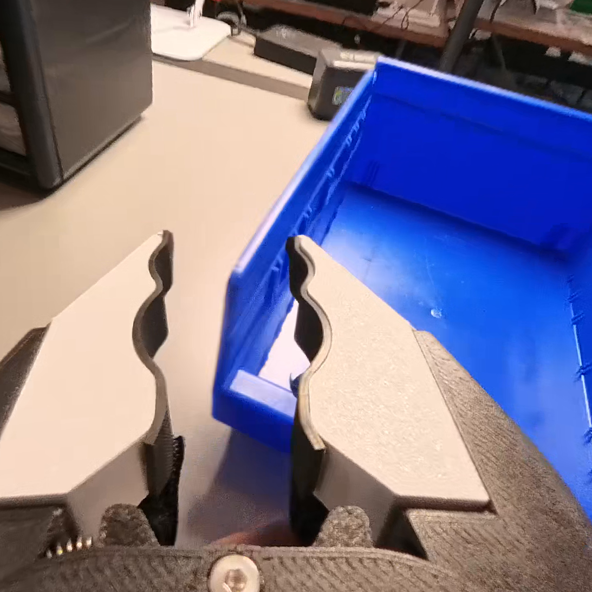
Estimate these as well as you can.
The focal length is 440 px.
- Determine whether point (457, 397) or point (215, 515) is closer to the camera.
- Point (457, 397).
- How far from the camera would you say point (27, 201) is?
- 29.7 centimetres.
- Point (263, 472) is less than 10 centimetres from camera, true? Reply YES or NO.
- NO.
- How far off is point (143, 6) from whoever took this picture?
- 33.1 centimetres.
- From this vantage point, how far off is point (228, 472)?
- 20.9 centimetres.
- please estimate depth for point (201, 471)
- 20.6 centimetres.
